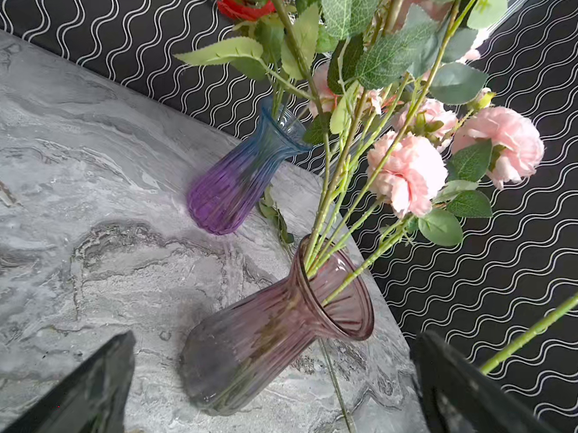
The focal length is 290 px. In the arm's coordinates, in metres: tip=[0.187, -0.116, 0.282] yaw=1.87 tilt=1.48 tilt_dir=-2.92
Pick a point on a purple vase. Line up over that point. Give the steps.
Purple vase: pixel (241, 346)
Going straight down, the gripper lands: below the picture
Error right in the picture ≈ 0.095 m
Error up in the picture ≈ 0.107 m
Picture right, in the arm's axes = (cos(yaw), sin(yaw)) = (cos(1.87), sin(1.87)) = (-0.295, 0.956)
Picture up, in the arm's axes = (-sin(yaw), cos(yaw)) = (-0.956, -0.295)
Move = error right × picture right + error up × picture up = 0.095 × (-0.295, 0.956) + 0.107 × (-0.956, -0.295) = (-0.130, 0.059) m
New position = tip + move = (0.187, -0.116) + (-0.130, 0.059) = (0.057, -0.057) m
Distance to move = √((-0.130)² + 0.059²) = 0.143 m
Lined up before the move (within 0.02 m)? 0.143 ≥ 0.02, so no
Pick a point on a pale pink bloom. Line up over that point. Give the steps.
Pale pink bloom: pixel (497, 123)
Going straight down, the gripper lands: below the picture
Error right in the picture ≈ 0.164 m
Error up in the picture ≈ 0.206 m
Picture right, in the arm's axes = (cos(yaw), sin(yaw)) = (cos(1.87), sin(1.87)) = (-0.295, 0.956)
Picture up, in the arm's axes = (-sin(yaw), cos(yaw)) = (-0.956, -0.295)
Move = error right × picture right + error up × picture up = 0.164 × (-0.295, 0.956) + 0.206 × (-0.956, -0.295) = (-0.245, 0.096) m
New position = tip + move = (0.187, -0.116) + (-0.245, 0.096) = (-0.058, -0.020) m
Distance to move = √((-0.245)² + 0.096²) = 0.263 m
Lined up before the move (within 0.02 m)? 0.263 ≥ 0.02, so no
